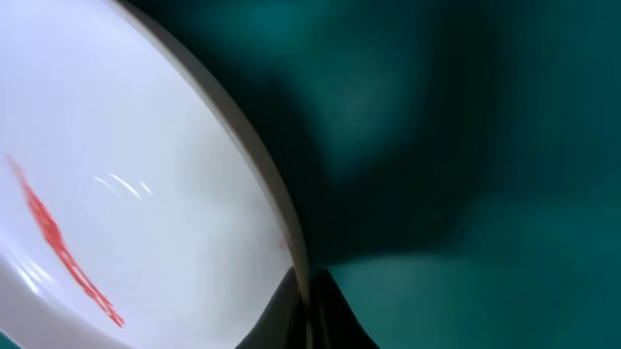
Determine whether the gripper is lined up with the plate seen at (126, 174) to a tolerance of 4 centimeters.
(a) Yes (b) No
b

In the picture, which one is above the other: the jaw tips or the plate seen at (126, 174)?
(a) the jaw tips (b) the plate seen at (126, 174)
b

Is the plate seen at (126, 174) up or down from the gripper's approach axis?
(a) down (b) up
b

